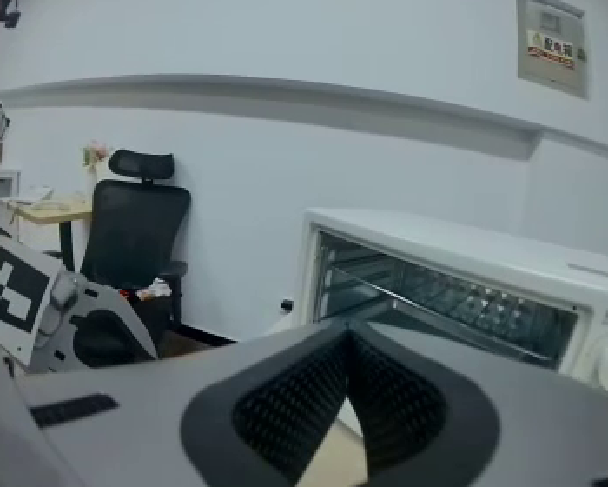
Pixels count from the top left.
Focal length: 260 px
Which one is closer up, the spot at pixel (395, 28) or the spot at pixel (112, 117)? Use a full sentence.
From the camera's viewpoint, the closer of the spot at pixel (395, 28) and the spot at pixel (112, 117) is the spot at pixel (395, 28).
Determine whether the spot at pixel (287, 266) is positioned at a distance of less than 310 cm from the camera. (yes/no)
yes
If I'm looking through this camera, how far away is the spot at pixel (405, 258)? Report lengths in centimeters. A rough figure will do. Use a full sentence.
The spot at pixel (405, 258) has a depth from the camera of 27 cm.
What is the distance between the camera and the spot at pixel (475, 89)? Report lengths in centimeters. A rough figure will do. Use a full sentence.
From the lens, the spot at pixel (475, 89) is about 84 cm away.
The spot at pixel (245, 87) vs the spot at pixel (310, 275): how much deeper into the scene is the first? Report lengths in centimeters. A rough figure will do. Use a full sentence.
With the spot at pixel (310, 275) set to zero depth, the spot at pixel (245, 87) sits at 80 cm.
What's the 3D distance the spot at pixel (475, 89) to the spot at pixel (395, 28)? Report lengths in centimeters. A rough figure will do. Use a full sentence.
The spot at pixel (395, 28) lies at a distance from the spot at pixel (475, 89) of about 45 cm.
